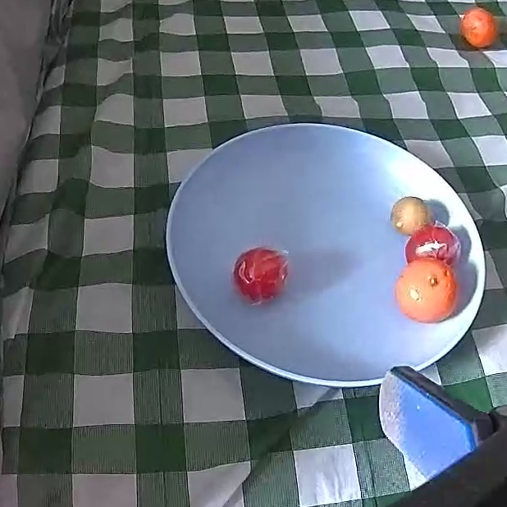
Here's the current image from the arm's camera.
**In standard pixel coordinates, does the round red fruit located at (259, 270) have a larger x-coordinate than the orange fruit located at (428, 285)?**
No.

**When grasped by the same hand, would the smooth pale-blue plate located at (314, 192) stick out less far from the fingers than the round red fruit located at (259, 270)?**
No.

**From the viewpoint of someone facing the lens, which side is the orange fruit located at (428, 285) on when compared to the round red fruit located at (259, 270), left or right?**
Left.

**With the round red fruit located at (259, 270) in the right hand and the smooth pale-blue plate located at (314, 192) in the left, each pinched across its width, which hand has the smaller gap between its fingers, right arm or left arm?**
Right arm.

